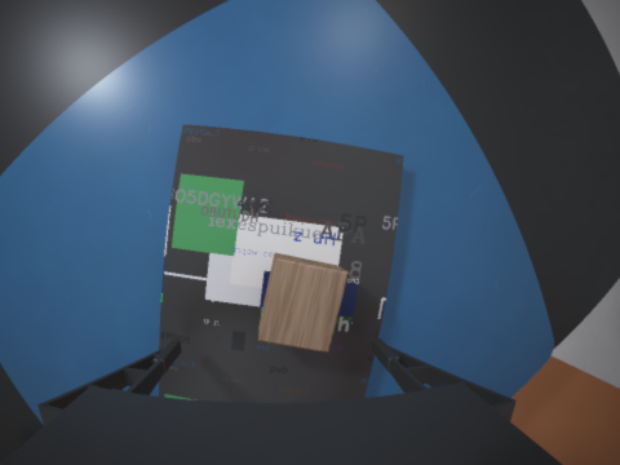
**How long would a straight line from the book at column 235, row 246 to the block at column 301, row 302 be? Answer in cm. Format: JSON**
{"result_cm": 4.9}

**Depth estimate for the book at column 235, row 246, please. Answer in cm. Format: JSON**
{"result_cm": 16.6}

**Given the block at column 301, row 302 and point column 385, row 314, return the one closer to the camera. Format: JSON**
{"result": "block at column 301, row 302"}

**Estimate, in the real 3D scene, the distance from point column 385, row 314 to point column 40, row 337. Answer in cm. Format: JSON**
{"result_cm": 23.8}

